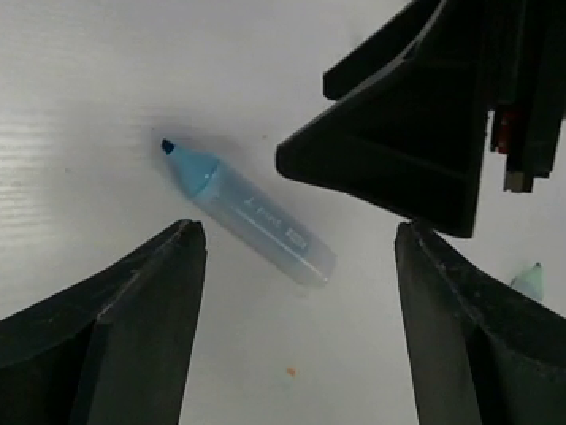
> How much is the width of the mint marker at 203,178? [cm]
2.4cm
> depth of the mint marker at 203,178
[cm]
27.8cm
